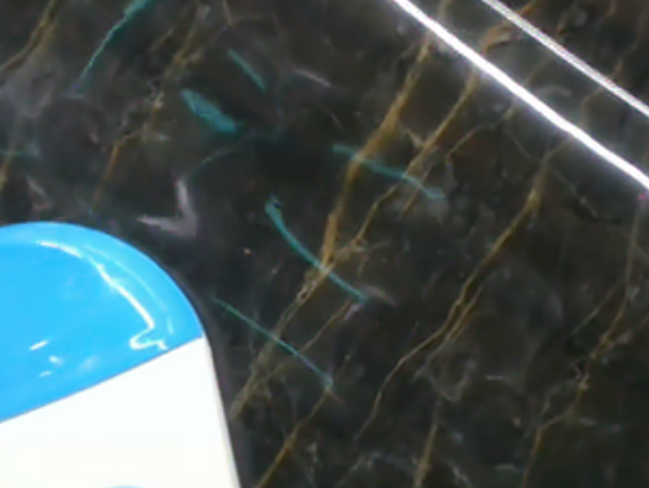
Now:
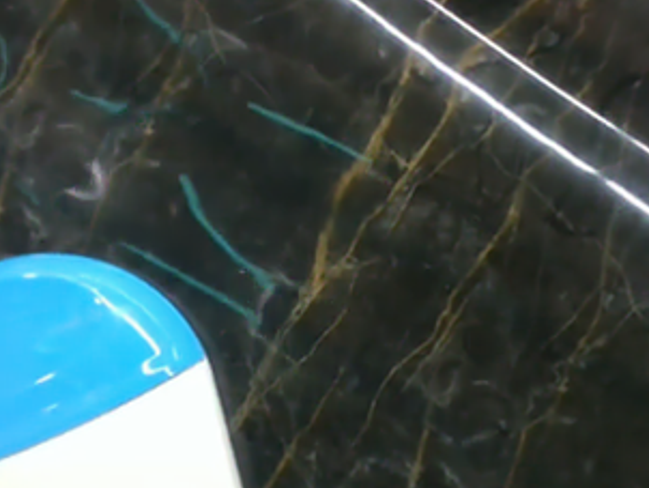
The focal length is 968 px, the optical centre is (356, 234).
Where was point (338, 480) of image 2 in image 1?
[339, 474]
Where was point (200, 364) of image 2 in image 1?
[198, 341]
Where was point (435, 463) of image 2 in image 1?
[443, 461]
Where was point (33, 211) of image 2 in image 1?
[37, 182]
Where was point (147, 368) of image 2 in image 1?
[139, 342]
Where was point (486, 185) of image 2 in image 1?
[506, 168]
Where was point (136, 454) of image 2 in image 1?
[124, 430]
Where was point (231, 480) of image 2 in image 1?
[226, 466]
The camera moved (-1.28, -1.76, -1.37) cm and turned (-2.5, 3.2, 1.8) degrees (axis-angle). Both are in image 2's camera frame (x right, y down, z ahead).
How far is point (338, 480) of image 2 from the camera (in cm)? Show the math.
In image 1: (339, 474)
Lens distortion: small
Without the rotation = (339, 474) rotated by (2.5, -3.2, -1.8) degrees = (292, 431)
Shift in y = 431 - 480 = -49 px
Pixels from centre = 431 - 234 = 197 px
Depth = (focal length * move down - pixels from centre * move ahead) / shift = (968 * (-1.76) - 197 * (-1.37)) / (-49) = (-1703.68 - (-269.89)) / (-49) = -1433.79 / (-49) = 29.3 cm
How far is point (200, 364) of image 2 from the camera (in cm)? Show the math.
In image 1: (198, 341)
Lens distortion: small
Without the rotation = (198, 341) rotated by (2.5, -3.2, -1.8) degrees = (145, 305)
Shift in y = 305 - 364 = -59 px
Pixels from centre = 305 - 234 = 71 px
Depth = (focal length * move down - pixels from centre * move ahead) / shift = (968 * (-1.76) - 71 * (-1.37)) / (-59) = (-1703.68 - (-97.27)) / (-59) = -1606.41 / (-59) = 27.2 cm
